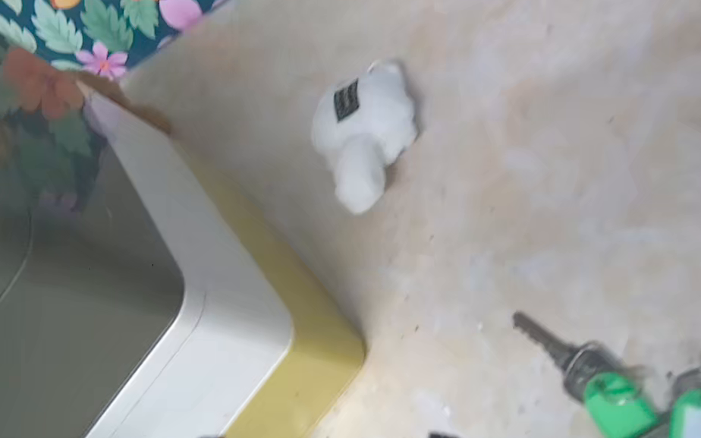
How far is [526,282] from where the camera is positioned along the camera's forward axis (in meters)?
0.28

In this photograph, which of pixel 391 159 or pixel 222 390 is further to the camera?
pixel 391 159

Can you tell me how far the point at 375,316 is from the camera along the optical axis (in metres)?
0.31

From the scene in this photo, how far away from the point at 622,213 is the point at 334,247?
16.6cm

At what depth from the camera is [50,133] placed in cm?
20.0

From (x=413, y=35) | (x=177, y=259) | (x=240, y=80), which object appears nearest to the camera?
(x=177, y=259)

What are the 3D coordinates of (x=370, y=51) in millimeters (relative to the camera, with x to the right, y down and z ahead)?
(15, -121, 386)

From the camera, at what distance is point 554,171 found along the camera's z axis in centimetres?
29.0

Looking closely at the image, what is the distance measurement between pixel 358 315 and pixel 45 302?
0.20 m

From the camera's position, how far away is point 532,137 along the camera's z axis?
0.991 feet

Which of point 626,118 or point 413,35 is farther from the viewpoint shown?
point 413,35

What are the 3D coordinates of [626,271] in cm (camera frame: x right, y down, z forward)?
(13.1, 2.2, 26.0)

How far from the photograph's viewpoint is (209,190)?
0.31 metres

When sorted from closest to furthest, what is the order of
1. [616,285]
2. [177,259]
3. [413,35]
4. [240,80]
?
1. [177,259]
2. [616,285]
3. [413,35]
4. [240,80]

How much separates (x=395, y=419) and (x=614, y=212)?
0.15 metres

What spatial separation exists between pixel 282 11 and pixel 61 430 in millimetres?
375

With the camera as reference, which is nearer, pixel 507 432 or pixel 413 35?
pixel 507 432

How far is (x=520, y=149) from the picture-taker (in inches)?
11.96

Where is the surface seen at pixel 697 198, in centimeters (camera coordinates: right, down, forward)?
(16.2, -1.0, 25.4)

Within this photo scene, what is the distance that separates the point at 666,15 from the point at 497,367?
0.20m

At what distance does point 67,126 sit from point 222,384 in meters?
0.13

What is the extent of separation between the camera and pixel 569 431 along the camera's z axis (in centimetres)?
25.1

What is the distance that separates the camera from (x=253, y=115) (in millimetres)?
430
